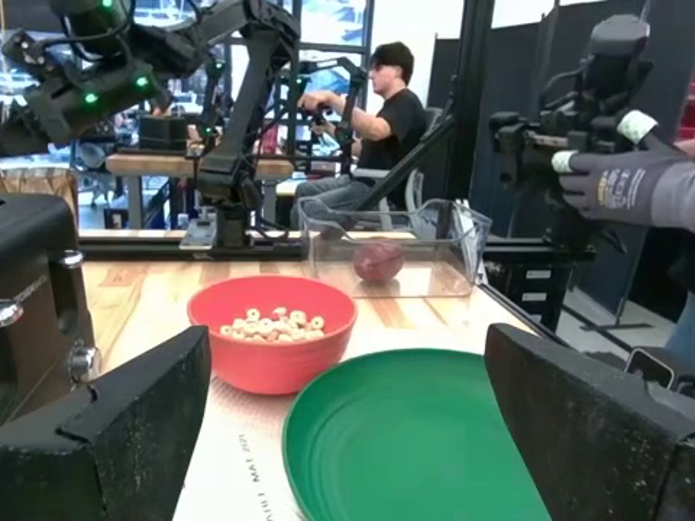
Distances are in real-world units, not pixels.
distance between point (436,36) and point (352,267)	372.3 cm
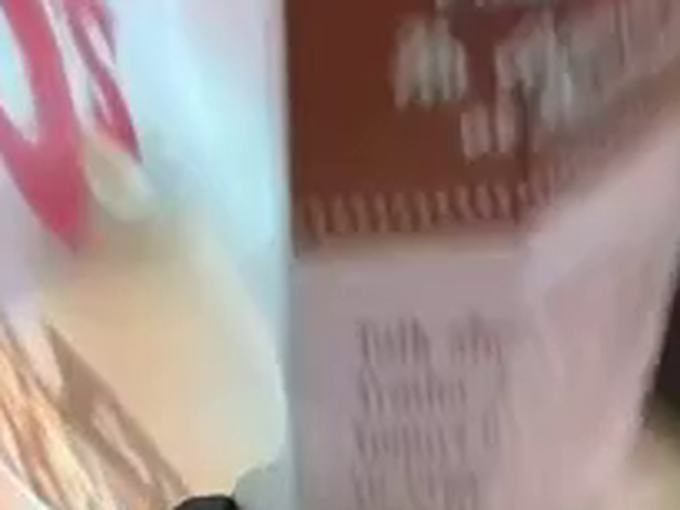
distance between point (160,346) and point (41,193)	2.8 cm
